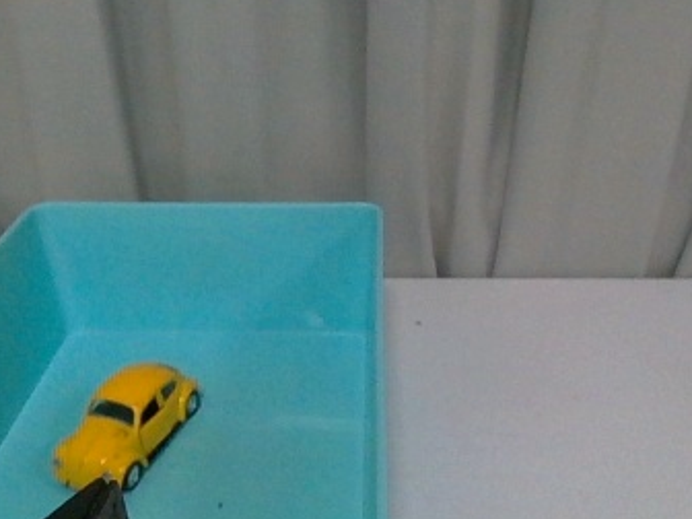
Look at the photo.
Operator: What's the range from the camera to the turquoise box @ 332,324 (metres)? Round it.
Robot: 0.61 m
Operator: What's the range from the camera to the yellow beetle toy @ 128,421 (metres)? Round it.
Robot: 0.45 m
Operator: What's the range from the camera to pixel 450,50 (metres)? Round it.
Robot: 0.58 m
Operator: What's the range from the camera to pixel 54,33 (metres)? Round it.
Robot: 0.57 m
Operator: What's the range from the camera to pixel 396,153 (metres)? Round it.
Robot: 0.60 m
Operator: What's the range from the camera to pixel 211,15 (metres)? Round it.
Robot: 0.57 m
